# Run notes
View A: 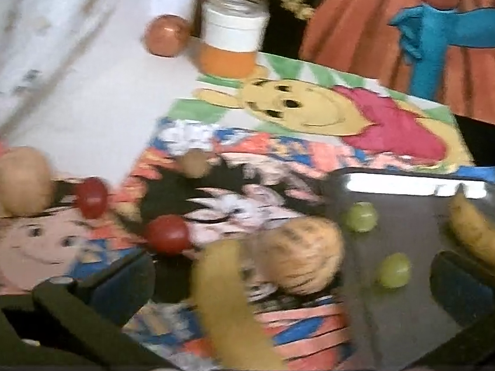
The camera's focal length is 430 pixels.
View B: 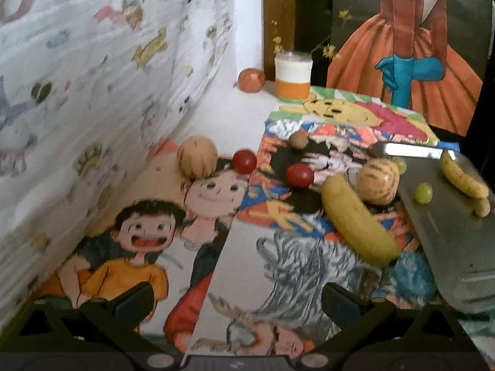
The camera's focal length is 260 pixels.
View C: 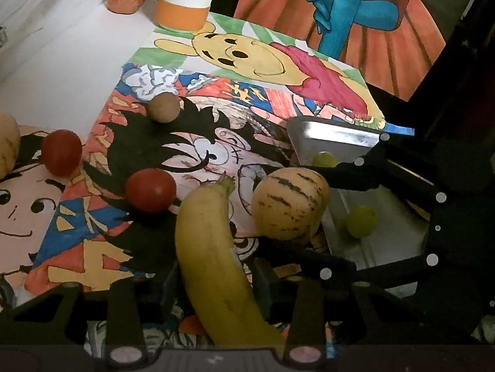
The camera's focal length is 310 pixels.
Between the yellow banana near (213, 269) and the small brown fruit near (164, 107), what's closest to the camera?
The yellow banana
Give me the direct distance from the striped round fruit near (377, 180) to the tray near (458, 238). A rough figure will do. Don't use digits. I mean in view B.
Thirteen centimetres
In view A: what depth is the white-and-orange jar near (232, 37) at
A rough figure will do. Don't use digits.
Fifty-five centimetres
